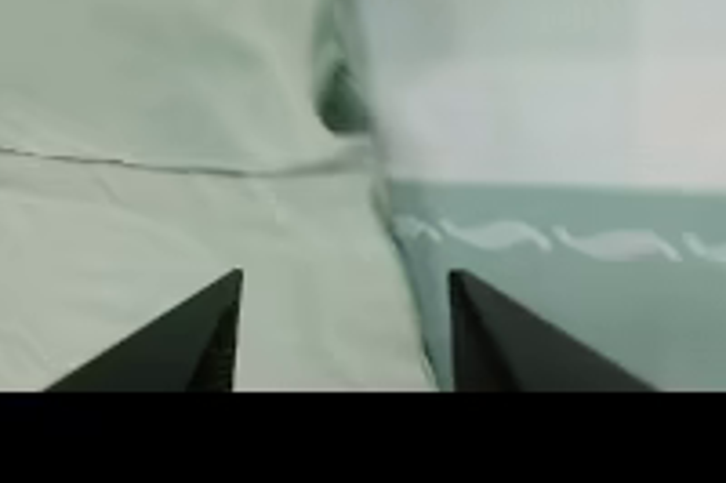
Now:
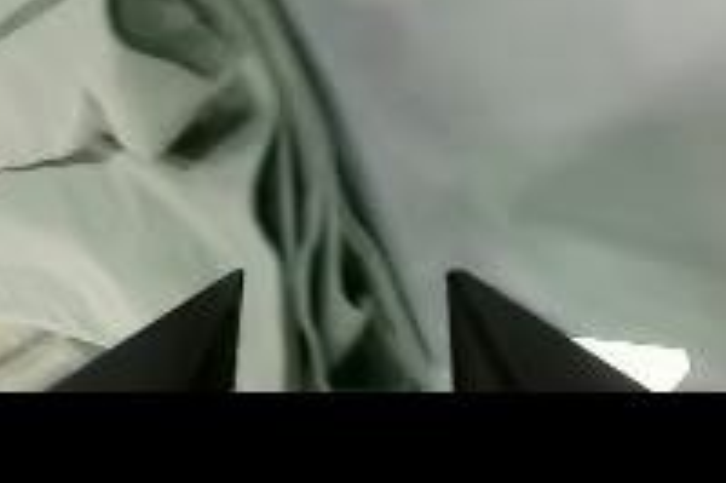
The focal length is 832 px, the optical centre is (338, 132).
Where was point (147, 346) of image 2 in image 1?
on the gripper
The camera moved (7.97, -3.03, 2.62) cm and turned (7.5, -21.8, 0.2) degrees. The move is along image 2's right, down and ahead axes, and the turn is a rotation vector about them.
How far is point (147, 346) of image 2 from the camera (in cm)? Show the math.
Match in image 1: it moves with the camera, so can't triangulate
Estimated depth ≈ 14.7 cm
